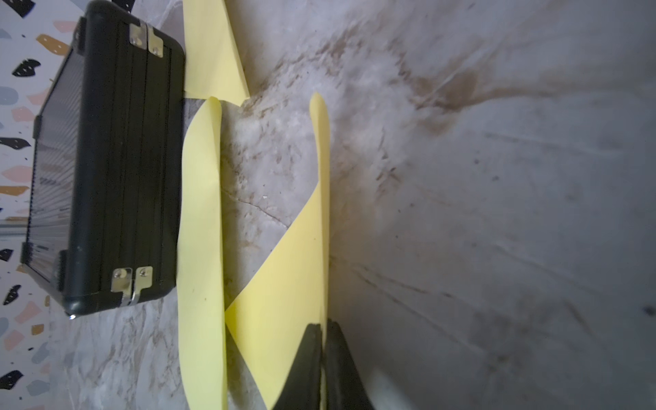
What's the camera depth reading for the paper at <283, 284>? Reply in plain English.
I'd estimate 0.121 m.

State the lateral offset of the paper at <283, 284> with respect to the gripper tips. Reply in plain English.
0.022 m to the left, approximately.

